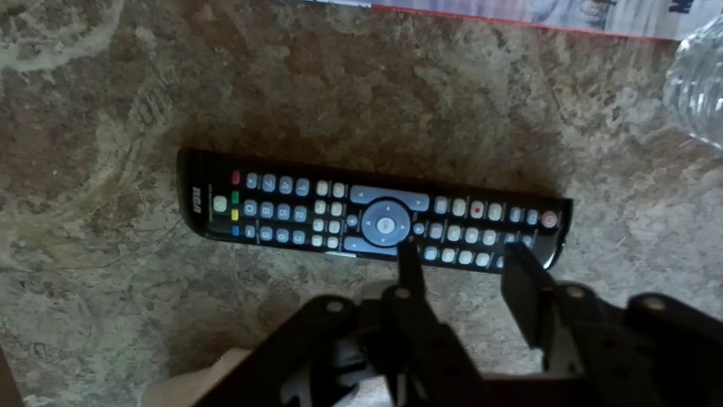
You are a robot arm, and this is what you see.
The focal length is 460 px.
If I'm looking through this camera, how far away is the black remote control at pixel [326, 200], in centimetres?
Approximately 23.3 centimetres.
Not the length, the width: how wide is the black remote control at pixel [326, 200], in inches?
Approximately 1.8 inches.
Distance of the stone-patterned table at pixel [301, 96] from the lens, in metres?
Approximately 0.238 metres.
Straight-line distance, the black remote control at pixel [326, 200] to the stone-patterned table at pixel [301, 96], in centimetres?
Approximately 5.6 centimetres.
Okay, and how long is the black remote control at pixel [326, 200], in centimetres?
Approximately 20.1 centimetres.
